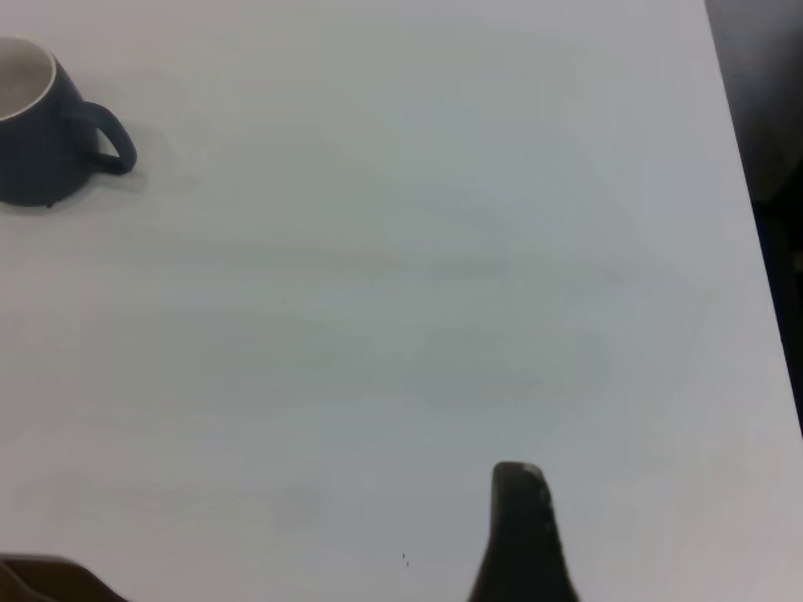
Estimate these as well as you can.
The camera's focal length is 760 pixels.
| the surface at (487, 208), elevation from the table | 0.0 centimeters |
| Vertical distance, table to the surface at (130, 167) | 1.5 centimeters |
